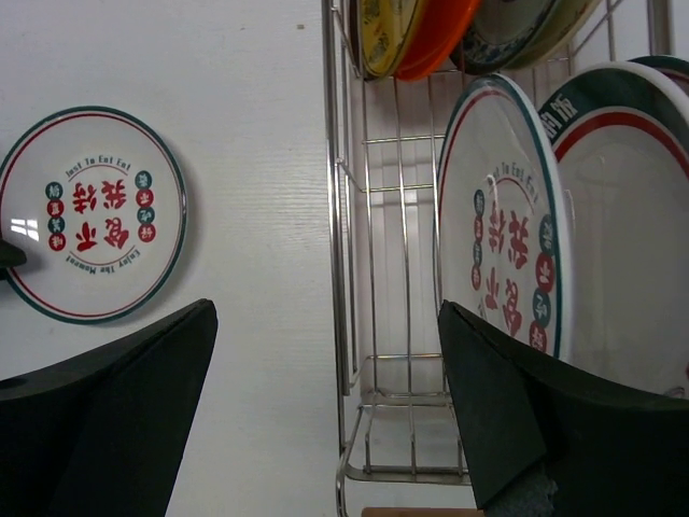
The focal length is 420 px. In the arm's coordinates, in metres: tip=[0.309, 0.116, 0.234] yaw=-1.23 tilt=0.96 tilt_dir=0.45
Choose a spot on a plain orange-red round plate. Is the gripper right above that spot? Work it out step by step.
Plain orange-red round plate: at (446, 21)
Spot straight below the gripper: (375, 300)
Offset right in the picture ≈ 0.052 m
Offset up in the picture ≈ 0.166 m
Picture right, in the arm's axes = (cos(yaw), sin(yaw)) = (cos(-1.23), sin(-1.23)) = (0.334, -0.942)
Picture up, in the arm's axes = (-sin(yaw), cos(yaw)) = (0.942, 0.334)
Move = offset right * picture right + offset up * picture up = 0.052 * (0.334, -0.942) + 0.166 * (0.942, 0.334) = (0.174, 0.006) m
New position = tip + move = (0.309, 0.116) + (0.174, 0.006) = (0.483, 0.122) m
Length of the move = sqrt(0.174^2 + 0.006^2) = 0.174 m
Lined up (within 0.02 m)? 0.174 >= 0.02, so no
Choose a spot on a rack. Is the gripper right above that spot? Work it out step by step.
Rack: at (385, 124)
Spot straight below the gripper: (375, 300)
Offset right in the picture ≈ 0.009 m
Offset up in the picture ≈ 0.152 m
Picture right, in the arm's axes = (cos(yaw), sin(yaw)) = (cos(-1.23), sin(-1.23)) = (0.334, -0.942)
Picture up, in the arm's axes = (-sin(yaw), cos(yaw)) = (0.942, 0.334)
Move = offset right * picture right + offset up * picture up = 0.009 * (0.334, -0.942) + 0.152 * (0.942, 0.334) = (0.146, 0.042) m
New position = tip + move = (0.309, 0.116) + (0.146, 0.042) = (0.455, 0.158) m
Length of the move = sqrt(0.146^2 + 0.042^2) = 0.152 m
Lined up (within 0.02 m)? 0.152 >= 0.02, so no
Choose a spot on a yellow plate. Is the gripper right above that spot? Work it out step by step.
Yellow plate: at (571, 15)
Spot straight below the gripper: (375, 300)
Offset right in the picture ≈ 0.119 m
Offset up in the picture ≈ 0.163 m
Picture right, in the arm's axes = (cos(yaw), sin(yaw)) = (cos(-1.23), sin(-1.23)) = (0.334, -0.942)
Picture up, in the arm's axes = (-sin(yaw), cos(yaw)) = (0.942, 0.334)
Move = offset right * picture right + offset up * picture up = 0.119 * (0.334, -0.942) + 0.163 * (0.942, 0.334) = (0.193, -0.058) m
New position = tip + move = (0.309, 0.116) + (0.193, -0.058) = (0.502, 0.058) m
Length of the move = sqrt(0.193^2 + (-0.058)^2) = 0.202 m
Lined up (within 0.02 m)? 0.202 >= 0.02, so no
